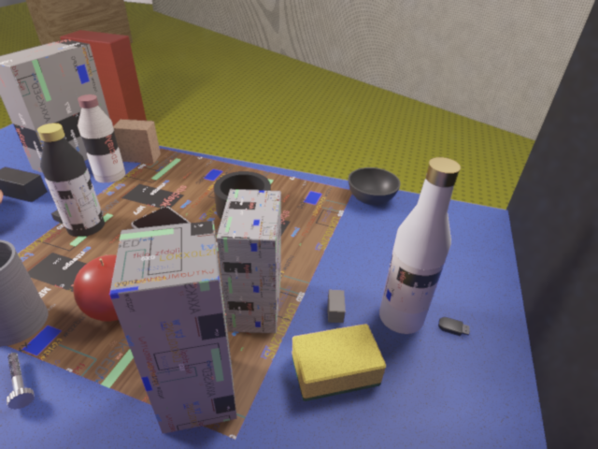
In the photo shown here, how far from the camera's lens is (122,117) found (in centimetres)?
215.4

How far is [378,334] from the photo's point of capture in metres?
0.524

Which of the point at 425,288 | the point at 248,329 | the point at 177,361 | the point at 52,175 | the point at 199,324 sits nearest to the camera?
the point at 199,324

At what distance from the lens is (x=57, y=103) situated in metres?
0.752

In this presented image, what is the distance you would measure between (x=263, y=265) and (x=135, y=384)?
0.655 ft

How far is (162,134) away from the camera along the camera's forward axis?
2307 mm

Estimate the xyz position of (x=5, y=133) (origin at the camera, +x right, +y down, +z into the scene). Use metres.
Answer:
(-0.668, -0.207, 0.929)

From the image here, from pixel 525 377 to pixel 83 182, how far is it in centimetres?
65.2

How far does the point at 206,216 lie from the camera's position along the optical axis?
70.7 cm

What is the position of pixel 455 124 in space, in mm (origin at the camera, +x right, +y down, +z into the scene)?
(968, -615, 2524)

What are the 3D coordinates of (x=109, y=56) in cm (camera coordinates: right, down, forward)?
(-90.8, -80.5, 196.0)

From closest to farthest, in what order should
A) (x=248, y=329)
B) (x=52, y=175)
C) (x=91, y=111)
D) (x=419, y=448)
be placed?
1. (x=419, y=448)
2. (x=248, y=329)
3. (x=52, y=175)
4. (x=91, y=111)

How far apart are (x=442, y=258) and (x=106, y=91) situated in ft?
6.944

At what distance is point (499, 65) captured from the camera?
7.734 feet

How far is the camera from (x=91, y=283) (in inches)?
18.96

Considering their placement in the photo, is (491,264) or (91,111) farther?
(91,111)

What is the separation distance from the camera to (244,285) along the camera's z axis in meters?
0.466

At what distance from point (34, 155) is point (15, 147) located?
14.9 cm

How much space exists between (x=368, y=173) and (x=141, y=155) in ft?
1.503

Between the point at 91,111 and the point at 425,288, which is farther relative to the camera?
the point at 91,111

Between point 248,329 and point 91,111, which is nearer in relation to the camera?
point 248,329

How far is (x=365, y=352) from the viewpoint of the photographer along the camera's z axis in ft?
1.498

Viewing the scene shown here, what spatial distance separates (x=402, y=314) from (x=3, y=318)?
470mm
